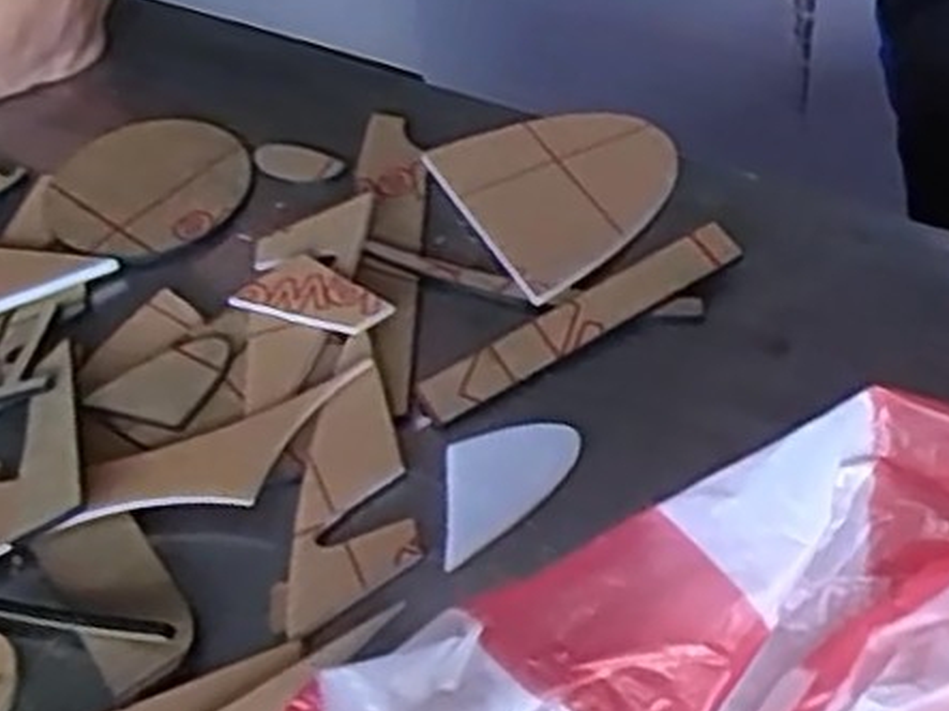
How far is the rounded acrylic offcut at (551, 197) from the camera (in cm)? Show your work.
Opposite edges: (491, 255), (660, 128)
Actual size: about 7.1 cm
Size in pixels = sqrt((660 - 491)^2 + (255 - 128)^2) = 211 px
Focal length: about 1270 px
Distance = focal length * actual size / size in pixels = 1270 * 7.1 / 211 = 42.7 cm
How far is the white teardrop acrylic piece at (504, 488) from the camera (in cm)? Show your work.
Opposite edges: (444, 541), (582, 442)
Actual size: about 4.7 cm
Size in pixels = sqrt((582 - 444)^2 + (541 - 442)^2) = 170 px
Distance = focal length * actual size / size in pixels = 1270 * 4.7 / 170 = 35.1 cm
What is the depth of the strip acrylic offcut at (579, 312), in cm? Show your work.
Opposite edges: (417, 409), (732, 238)
Actual size: about 10.9 cm
Size in pixels = sqrt((732 - 417)^2 + (409 - 238)^2) = 358 px
Distance = focal length * actual size / size in pixels = 1270 * 10.9 / 358 = 38.7 cm
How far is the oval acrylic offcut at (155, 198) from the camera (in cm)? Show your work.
Opposite edges: (34, 229), (239, 138)
Actual size: about 8.0 cm
Size in pixels = sqrt((239 - 34)^2 + (229 - 138)^2) = 224 px
Distance = focal length * actual size / size in pixels = 1270 * 8.0 / 224 = 45.4 cm
